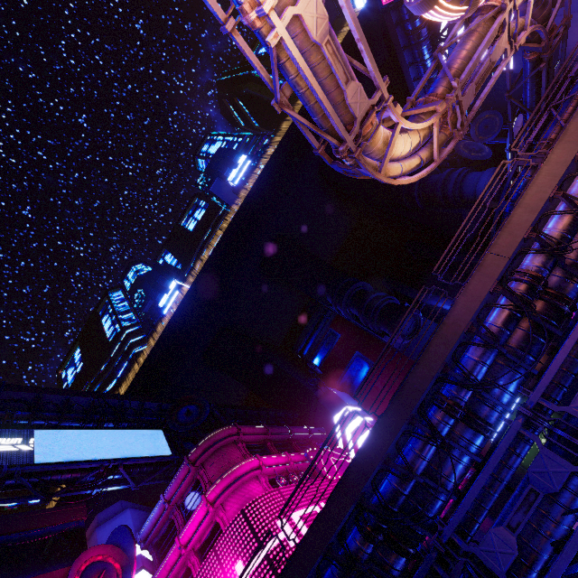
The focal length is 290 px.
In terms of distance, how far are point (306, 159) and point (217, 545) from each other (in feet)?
211

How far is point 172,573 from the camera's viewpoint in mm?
26906

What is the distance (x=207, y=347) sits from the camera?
66.0m

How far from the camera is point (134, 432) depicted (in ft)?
109

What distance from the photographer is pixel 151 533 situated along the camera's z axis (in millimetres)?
30297

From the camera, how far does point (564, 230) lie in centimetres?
944

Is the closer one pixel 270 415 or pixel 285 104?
pixel 285 104

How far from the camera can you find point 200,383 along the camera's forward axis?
2719 inches

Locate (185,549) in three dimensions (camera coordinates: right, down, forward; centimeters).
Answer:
(-962, 2424, 2689)

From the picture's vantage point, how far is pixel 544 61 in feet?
55.0

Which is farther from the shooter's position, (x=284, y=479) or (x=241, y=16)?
(x=284, y=479)

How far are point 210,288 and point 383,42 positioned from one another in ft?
217

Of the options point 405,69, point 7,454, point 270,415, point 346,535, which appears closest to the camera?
point 346,535

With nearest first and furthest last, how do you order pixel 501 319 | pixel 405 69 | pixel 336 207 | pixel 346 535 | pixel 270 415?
pixel 501 319 → pixel 346 535 → pixel 405 69 → pixel 270 415 → pixel 336 207

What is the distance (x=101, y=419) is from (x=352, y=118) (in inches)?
1485

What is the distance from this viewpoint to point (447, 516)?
9.46 m

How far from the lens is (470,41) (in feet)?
43.6

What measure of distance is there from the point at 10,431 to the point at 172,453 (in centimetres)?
1528

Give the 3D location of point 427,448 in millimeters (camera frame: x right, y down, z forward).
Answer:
(4576, 5261, 9539)

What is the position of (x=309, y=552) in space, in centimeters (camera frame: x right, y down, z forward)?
(67, 866, 951)

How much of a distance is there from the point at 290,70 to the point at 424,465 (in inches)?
512

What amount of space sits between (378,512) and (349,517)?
1.10 metres

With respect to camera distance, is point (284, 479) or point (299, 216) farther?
point (299, 216)
